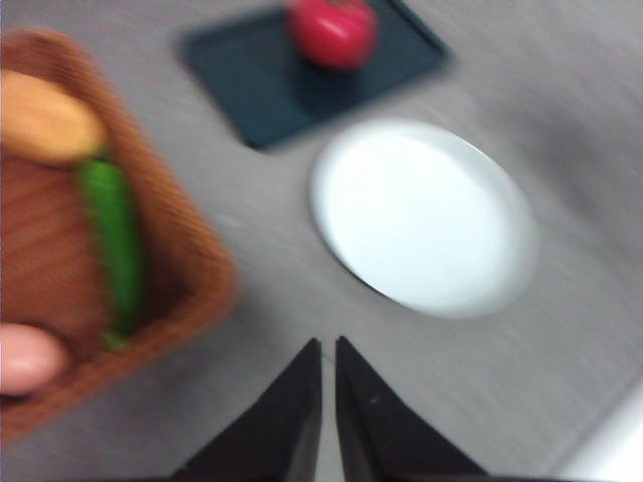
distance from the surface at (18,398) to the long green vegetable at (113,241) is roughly 12cm
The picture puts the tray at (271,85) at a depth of 47cm.
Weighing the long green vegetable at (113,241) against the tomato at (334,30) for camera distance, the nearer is the long green vegetable.
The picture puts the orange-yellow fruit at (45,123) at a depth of 34cm.
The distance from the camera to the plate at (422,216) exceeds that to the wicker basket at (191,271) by 9cm.
